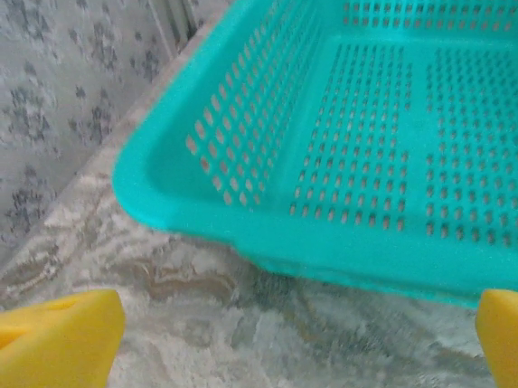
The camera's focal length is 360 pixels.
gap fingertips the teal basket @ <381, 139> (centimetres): 21.2
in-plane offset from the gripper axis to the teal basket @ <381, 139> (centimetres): right: 6.6, down: 2.3
